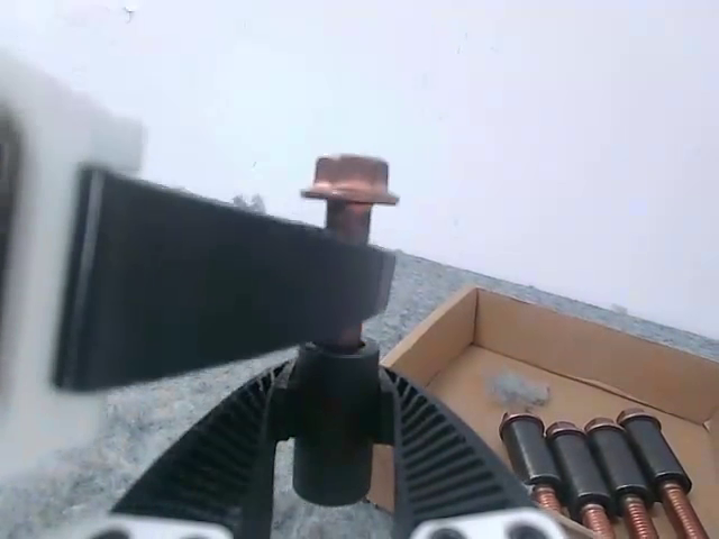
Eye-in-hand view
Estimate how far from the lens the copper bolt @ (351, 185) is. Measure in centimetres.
10.0 centimetres

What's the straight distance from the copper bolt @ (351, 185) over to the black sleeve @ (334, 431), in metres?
0.052 metres

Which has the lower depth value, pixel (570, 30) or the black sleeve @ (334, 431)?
the black sleeve @ (334, 431)

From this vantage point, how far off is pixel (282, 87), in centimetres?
48.6 centimetres

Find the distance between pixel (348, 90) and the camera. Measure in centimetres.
45.9 centimetres

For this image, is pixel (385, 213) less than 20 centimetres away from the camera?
no

